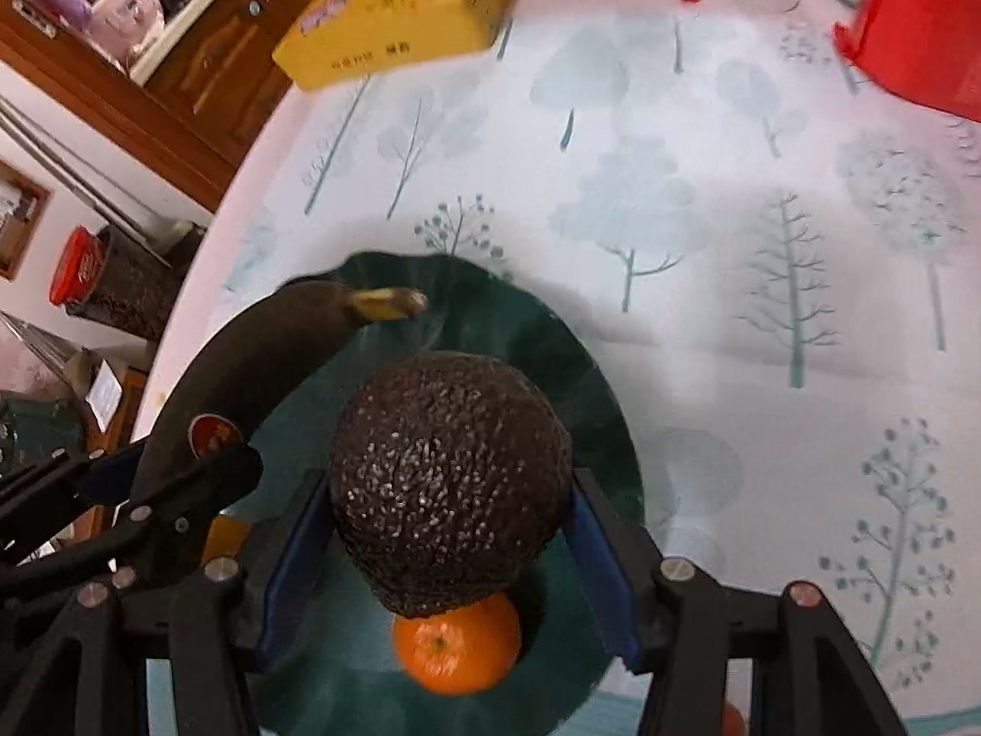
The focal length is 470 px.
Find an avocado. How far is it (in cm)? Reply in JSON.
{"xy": [452, 472], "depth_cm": 9.6}
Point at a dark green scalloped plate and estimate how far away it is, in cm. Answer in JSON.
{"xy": [341, 699], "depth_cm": 16.5}
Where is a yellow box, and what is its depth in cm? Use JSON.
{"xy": [430, 7], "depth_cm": 24.6}
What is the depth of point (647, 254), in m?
0.186
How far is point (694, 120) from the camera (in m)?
0.195
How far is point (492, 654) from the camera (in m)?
0.130
